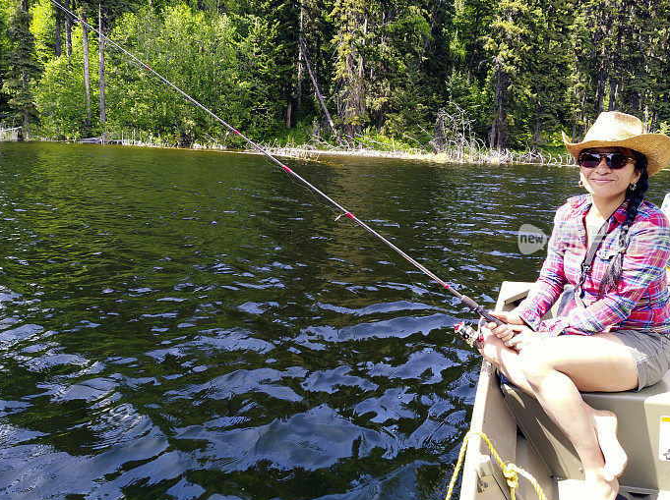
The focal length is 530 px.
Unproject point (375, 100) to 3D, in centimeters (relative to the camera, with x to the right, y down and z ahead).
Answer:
(298, -1104, 3908)

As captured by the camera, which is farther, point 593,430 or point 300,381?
point 300,381

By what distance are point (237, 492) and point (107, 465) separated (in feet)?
3.06

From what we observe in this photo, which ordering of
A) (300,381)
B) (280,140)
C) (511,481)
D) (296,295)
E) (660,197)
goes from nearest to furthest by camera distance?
(511,481), (300,381), (296,295), (660,197), (280,140)

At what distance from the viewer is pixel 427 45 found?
43.8 m

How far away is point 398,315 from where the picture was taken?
648 centimetres

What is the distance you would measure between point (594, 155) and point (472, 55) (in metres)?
48.7

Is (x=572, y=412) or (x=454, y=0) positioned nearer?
(x=572, y=412)

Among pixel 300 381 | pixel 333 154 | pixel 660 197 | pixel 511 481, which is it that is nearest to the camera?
pixel 511 481

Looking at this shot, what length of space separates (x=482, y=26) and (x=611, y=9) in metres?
10.1

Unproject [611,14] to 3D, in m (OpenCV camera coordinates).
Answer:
(22.16, -18.94, 42.05)

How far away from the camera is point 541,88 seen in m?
41.9

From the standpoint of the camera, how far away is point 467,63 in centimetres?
4906

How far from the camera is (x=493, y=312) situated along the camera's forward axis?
3.61 m

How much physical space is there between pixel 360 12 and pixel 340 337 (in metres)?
36.1

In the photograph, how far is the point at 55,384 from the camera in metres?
4.57

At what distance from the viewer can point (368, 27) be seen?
3983cm

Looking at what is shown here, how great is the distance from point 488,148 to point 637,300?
3819 cm

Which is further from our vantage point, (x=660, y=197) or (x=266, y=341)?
(x=660, y=197)

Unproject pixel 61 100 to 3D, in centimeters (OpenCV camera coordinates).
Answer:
(-2091, -1145, 4084)

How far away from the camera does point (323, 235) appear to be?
1070cm

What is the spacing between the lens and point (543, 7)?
41.8 metres

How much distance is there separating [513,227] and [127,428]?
997cm
